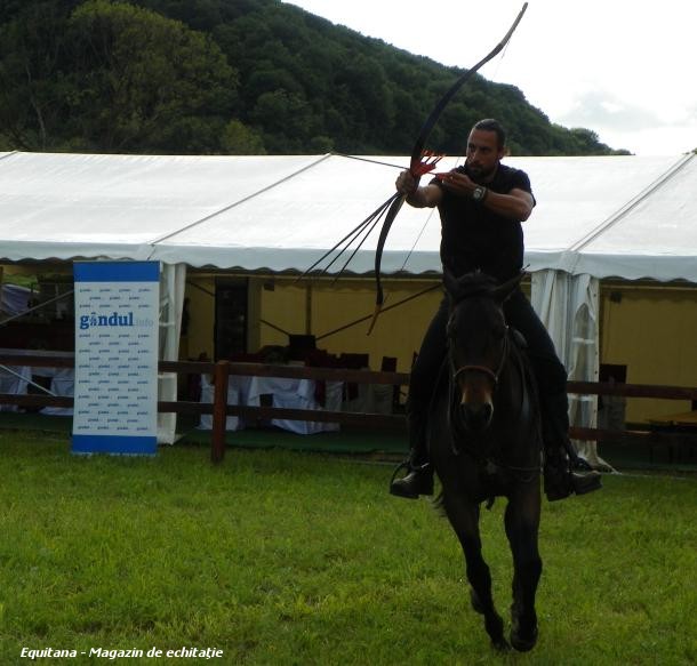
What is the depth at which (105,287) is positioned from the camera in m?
11.3

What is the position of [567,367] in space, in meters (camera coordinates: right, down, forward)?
(2.13, 0.33, 10.70)

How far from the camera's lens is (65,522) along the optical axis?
309 inches

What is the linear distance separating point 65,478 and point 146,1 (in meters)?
57.1

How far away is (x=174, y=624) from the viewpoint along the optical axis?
18.4 feet

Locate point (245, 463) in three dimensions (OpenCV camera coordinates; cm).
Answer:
(-102, 128, 1084)

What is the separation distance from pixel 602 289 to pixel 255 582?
9.54 metres

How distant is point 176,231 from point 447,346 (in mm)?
7267

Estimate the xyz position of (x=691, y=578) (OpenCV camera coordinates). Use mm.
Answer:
(2125, 1521, 6809)

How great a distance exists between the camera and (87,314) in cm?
1126

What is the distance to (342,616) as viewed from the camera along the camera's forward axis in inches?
231

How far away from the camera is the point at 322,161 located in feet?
51.0

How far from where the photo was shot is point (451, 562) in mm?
6984

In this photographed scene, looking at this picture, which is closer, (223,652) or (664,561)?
(223,652)

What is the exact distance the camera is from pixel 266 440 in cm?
1256

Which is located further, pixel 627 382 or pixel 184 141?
pixel 184 141

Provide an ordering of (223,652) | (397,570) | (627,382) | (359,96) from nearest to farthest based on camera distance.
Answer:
(223,652), (397,570), (627,382), (359,96)

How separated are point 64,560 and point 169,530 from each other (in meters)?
1.01

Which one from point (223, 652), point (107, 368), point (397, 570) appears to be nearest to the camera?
point (223, 652)

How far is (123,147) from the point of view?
53.2 metres

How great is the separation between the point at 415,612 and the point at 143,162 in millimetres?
11722

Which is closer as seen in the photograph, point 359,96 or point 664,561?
point 664,561

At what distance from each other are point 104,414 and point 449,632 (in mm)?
6263
